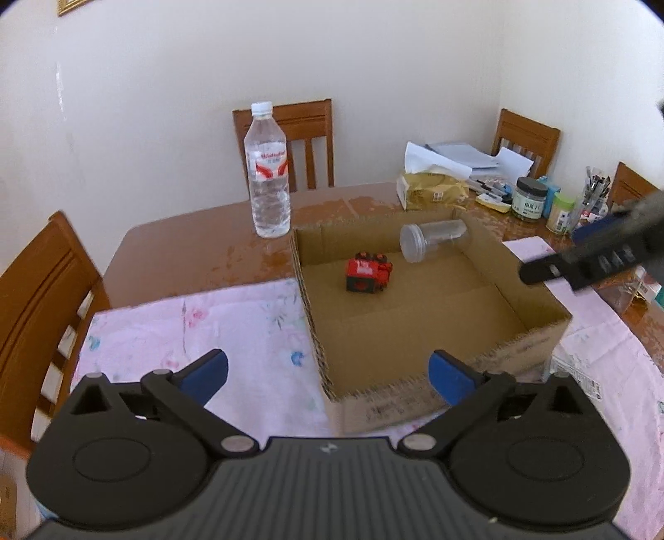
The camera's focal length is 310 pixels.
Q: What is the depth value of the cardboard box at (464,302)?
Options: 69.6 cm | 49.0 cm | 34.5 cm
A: 34.5 cm
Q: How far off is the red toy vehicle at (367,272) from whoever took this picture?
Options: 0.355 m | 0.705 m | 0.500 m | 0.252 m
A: 0.355 m
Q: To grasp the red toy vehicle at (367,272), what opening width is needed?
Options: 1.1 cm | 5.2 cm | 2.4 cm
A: 5.2 cm
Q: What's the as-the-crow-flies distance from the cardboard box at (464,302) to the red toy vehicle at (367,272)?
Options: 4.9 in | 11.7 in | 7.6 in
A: 4.9 in
